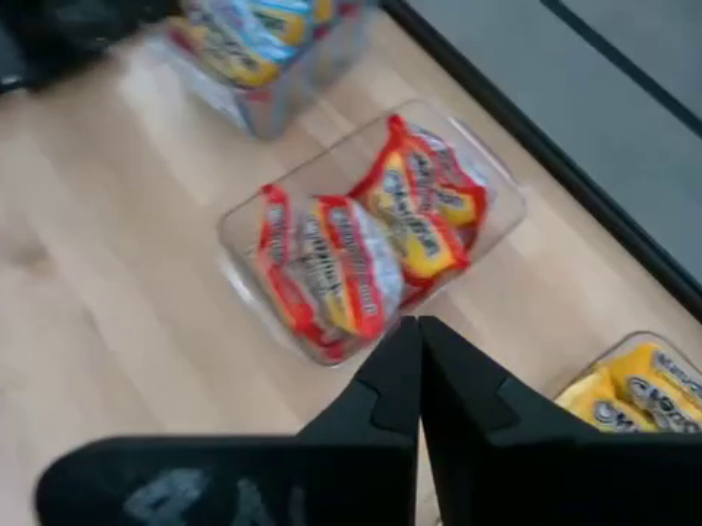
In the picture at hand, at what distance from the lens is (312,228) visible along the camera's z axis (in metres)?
0.377

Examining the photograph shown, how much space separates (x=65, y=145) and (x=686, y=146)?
1745mm

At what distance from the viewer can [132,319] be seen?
0.459 meters

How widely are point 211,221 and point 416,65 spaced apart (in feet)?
1.022

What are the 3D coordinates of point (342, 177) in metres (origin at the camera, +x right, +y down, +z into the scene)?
(-0.008, -0.093, 0.523)

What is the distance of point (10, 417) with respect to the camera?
0.425 meters

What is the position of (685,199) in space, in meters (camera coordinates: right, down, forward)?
(1.056, -0.201, 1.445)

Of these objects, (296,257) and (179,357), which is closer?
(296,257)

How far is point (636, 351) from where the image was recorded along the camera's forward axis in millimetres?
360

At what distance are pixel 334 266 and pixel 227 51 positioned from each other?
242 millimetres

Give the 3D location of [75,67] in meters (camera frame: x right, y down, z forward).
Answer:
(-0.316, -0.225, 0.559)

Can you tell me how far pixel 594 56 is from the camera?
5.356 feet

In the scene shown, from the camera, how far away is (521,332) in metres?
0.468

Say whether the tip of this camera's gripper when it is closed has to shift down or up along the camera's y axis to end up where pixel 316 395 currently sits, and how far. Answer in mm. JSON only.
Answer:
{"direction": "down", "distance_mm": 103}

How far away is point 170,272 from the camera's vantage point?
0.477 metres

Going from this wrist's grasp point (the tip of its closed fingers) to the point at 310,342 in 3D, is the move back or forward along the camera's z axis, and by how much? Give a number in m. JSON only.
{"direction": "forward", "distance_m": 0.266}

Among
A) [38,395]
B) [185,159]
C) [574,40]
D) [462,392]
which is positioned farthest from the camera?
[574,40]

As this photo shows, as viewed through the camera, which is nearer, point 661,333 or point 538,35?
point 661,333

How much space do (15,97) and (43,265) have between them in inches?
8.29

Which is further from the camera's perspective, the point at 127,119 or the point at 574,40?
the point at 574,40

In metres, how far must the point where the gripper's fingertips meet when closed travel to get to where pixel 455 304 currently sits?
0.379

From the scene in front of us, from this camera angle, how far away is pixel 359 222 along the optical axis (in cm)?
36.8

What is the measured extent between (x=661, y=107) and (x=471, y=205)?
5.167ft

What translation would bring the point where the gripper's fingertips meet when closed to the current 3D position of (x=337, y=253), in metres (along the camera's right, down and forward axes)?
(-0.026, -0.026, 0.266)

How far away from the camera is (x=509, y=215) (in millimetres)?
490

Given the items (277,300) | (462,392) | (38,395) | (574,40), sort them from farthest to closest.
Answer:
(574,40), (38,395), (277,300), (462,392)

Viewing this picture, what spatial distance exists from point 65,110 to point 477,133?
0.464 meters
